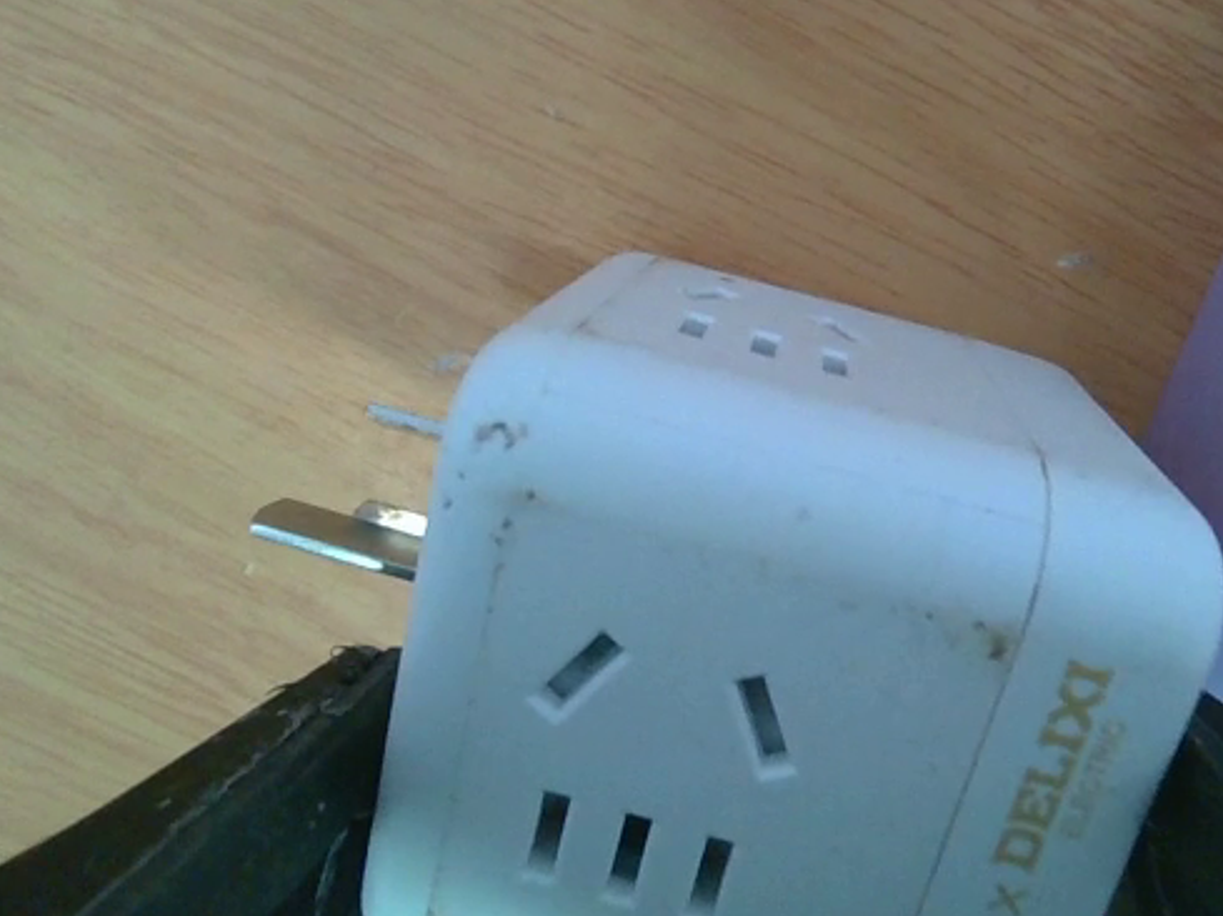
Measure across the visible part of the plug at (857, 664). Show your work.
Real span ≈ 5.7 cm
Opposite edges: (414, 590), (1188, 720)
Span in pixels = √((1188 - 414)² + (720 - 590)²) = 785 px
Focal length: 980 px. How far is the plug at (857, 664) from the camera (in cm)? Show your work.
Distance = focal length × real span / span in pixels = 980 × 5.7 / 785 = 7.1 cm
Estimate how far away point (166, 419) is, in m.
0.132
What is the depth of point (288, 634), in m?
0.139
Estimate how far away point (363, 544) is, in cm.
12.3
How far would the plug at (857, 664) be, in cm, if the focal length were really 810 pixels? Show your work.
Distance = focal length × real span / span in pixels = 810 × 5.7 / 785 = 5.9 cm
